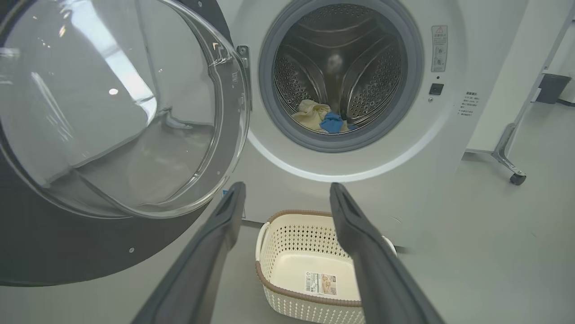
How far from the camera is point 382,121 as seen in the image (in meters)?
0.483

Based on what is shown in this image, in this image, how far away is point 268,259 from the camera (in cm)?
55.2

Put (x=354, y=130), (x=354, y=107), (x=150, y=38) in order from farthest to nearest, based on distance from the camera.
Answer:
(x=354, y=107) > (x=354, y=130) > (x=150, y=38)

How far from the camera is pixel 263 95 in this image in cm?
50.6

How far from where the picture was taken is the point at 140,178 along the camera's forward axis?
276 mm

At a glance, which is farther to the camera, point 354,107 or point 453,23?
point 354,107

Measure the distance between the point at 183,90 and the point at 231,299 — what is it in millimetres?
498

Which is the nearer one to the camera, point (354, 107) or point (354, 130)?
point (354, 130)

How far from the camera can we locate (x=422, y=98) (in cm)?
44.2

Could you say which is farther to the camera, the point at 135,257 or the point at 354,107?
the point at 354,107

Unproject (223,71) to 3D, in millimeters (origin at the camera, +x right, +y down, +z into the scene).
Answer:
(-107, -144, 364)

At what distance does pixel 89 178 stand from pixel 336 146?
18.06 inches

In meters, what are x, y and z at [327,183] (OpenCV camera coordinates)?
(0.105, 0.068, 0.574)

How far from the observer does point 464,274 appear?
23.25 inches

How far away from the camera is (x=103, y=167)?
0.228 meters

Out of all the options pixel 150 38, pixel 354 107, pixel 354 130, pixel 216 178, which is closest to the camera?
pixel 150 38

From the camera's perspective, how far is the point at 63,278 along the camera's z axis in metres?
0.230

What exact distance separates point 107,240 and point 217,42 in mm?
304

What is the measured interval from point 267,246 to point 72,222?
1.288 feet

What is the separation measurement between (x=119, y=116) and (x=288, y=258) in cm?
54.6

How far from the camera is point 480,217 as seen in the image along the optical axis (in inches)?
31.03

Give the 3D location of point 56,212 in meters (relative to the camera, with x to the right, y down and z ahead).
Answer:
(-0.238, 0.056, 0.214)

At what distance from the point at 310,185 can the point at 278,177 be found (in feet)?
0.288
